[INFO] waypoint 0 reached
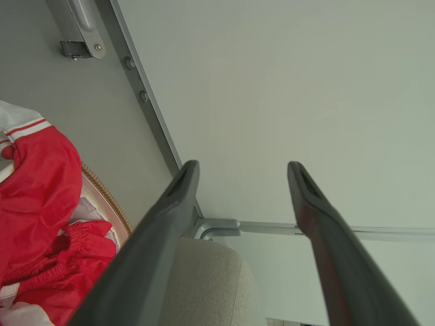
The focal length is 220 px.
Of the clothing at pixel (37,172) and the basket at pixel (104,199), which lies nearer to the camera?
Should be the clothing.
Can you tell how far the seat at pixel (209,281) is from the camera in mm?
About 577 millimeters.
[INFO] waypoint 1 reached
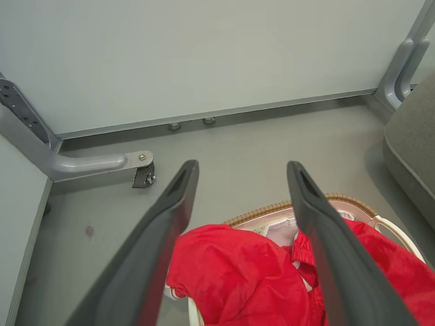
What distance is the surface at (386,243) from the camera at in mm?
I'd say 286 millimeters.
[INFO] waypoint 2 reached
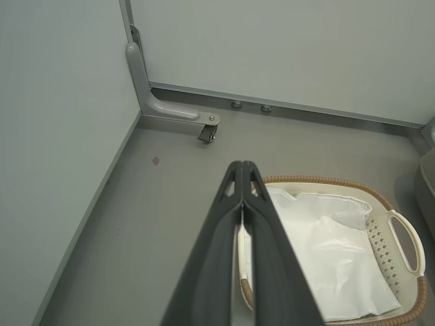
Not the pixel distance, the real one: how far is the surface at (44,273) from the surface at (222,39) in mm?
It's about 582 millimeters.
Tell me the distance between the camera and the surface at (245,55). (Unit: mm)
573 millimeters from the camera.
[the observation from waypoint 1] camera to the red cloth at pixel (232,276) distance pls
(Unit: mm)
It's roughly 279 millimeters from the lens.
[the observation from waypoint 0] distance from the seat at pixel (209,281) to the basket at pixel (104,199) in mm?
It comes to 336 millimeters.
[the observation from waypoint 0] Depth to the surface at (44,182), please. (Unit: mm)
Roughly 314 millimeters from the viewpoint.
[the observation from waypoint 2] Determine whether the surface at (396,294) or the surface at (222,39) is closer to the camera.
The surface at (396,294), by the look of it.
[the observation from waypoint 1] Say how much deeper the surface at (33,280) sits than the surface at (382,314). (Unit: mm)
About 389 millimeters further away.
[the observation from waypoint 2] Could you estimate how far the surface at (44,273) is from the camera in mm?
Close to 329 millimeters.
